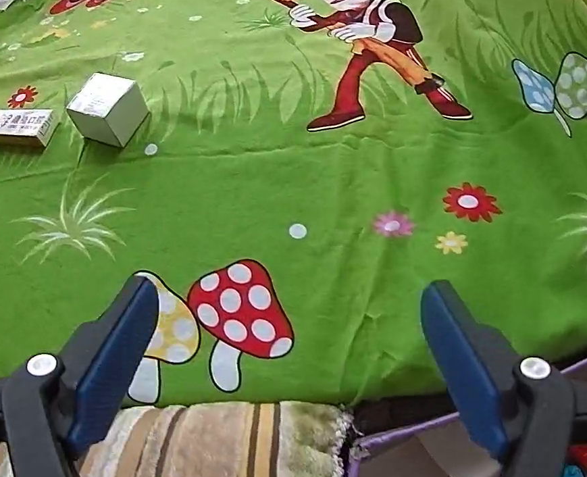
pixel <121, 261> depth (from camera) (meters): 0.240
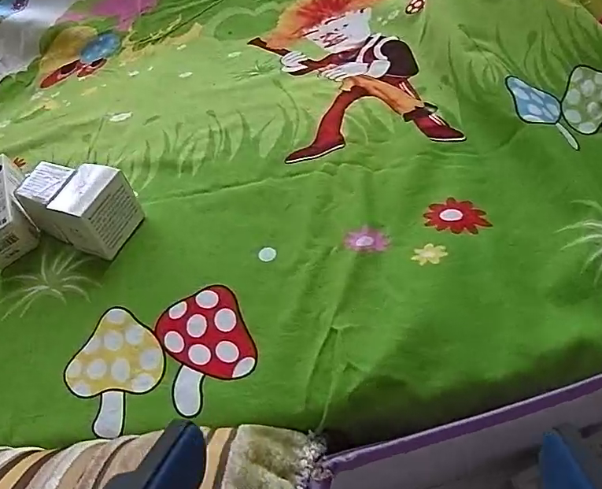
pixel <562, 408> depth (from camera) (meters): 0.187
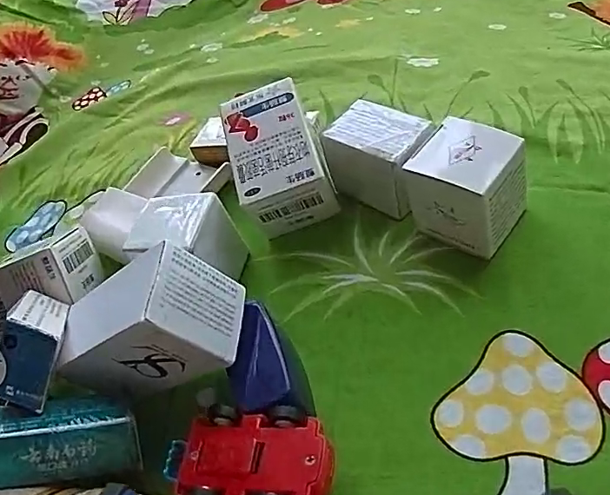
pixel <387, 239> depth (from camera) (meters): 0.254
